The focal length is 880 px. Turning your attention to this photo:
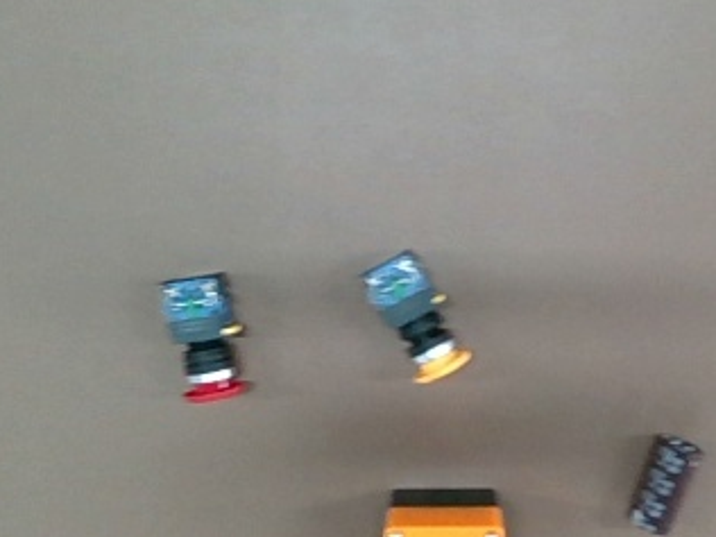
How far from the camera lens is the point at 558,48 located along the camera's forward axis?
1.758 ft

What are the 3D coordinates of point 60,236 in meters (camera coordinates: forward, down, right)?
(0.583, -0.019, -0.184)

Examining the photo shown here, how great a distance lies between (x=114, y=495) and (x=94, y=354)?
3.80 inches

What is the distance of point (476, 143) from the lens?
549 mm

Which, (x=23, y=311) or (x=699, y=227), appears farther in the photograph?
(x=23, y=311)

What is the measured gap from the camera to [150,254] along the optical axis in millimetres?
580

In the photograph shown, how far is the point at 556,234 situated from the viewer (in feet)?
1.812

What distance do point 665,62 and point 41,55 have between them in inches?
14.91

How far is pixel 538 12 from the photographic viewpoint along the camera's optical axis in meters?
0.534

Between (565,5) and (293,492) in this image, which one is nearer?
(565,5)

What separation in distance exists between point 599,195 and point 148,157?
0.282m

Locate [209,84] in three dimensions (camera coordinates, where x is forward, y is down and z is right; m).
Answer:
(0.560, -0.111, -0.088)

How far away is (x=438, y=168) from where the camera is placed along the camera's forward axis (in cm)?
55.4

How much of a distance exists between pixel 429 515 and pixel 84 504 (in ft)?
0.769

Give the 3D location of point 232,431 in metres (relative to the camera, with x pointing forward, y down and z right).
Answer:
(0.592, 0.108, -0.081)

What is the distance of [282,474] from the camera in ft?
1.946

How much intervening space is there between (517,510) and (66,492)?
11.87 inches

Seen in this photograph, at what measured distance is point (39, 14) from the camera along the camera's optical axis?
1.850 ft

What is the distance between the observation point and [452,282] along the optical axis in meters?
0.563

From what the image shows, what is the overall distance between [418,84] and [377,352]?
171mm

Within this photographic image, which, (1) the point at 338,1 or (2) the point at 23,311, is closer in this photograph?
(1) the point at 338,1
